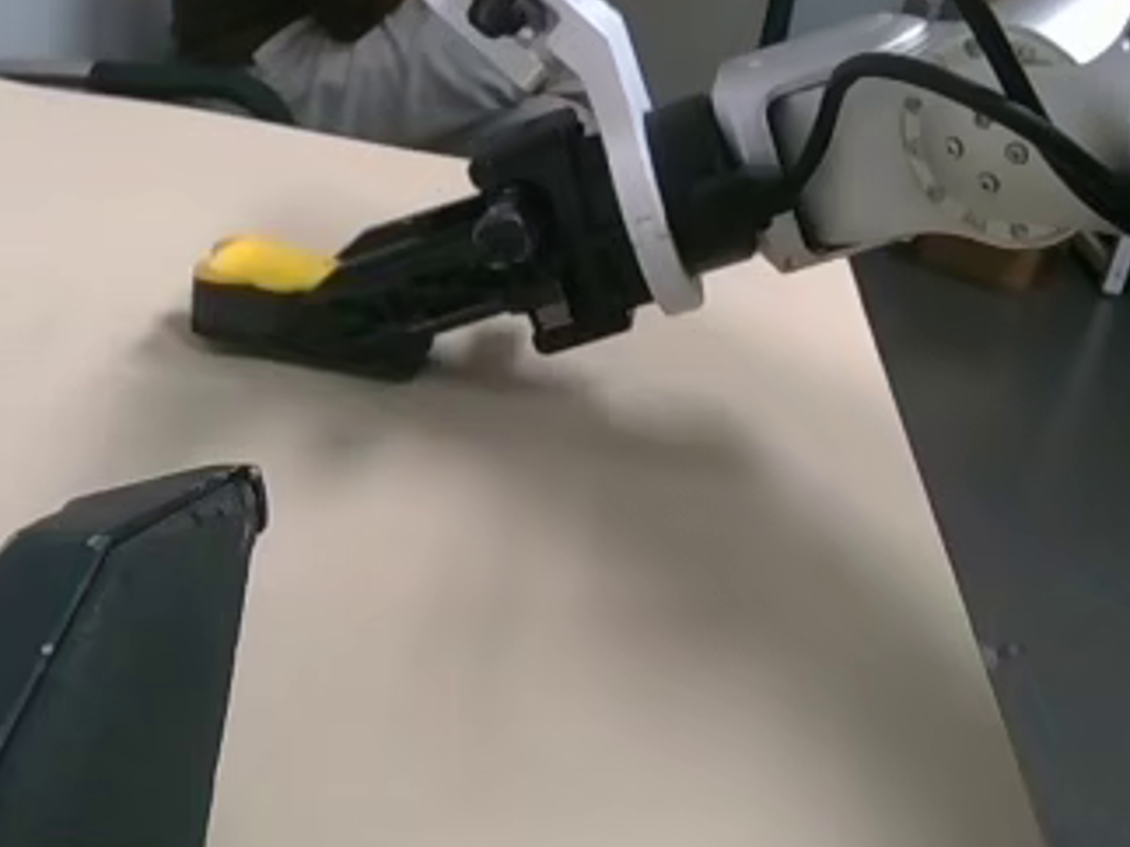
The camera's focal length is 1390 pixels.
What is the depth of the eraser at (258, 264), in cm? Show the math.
Real size ~ 3.8 cm
Edges: (204, 256), (332, 275)
Size in the image = sqrt((332 - 204)**2 + (275 - 256)**2) = 129 px
Distance = focal length * real size / size in the image = 1390 * 3.8 / 129 = 40.9 cm
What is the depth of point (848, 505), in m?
0.392
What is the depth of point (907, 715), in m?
0.312
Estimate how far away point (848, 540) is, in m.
0.374
